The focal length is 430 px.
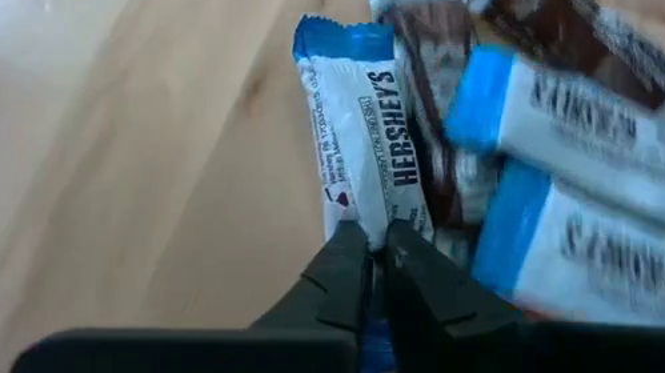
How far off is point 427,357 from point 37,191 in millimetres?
102

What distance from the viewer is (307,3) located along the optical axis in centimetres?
12.4

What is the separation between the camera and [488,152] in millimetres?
102

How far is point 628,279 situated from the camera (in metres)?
0.10

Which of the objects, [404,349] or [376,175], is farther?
[376,175]

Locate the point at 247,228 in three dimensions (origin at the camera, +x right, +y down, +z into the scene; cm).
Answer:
(-2.2, 1.1, 11.1)

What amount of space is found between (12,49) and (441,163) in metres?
0.12

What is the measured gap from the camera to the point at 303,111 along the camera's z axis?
0.386 feet

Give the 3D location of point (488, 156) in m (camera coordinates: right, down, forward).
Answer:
(0.038, -0.007, 0.104)

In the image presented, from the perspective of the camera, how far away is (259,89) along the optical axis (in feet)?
0.39

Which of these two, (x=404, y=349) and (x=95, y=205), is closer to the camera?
(x=404, y=349)

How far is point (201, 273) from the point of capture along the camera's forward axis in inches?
4.25

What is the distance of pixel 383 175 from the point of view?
0.10m

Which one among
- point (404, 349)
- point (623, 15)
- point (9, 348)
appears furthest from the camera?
point (623, 15)

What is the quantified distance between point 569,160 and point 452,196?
28 mm

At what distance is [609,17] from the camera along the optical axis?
0.381ft

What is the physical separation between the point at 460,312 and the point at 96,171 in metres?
0.10

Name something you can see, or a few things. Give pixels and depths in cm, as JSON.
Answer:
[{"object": "white-and-blue bar", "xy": [364, 153], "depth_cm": 10.4}]
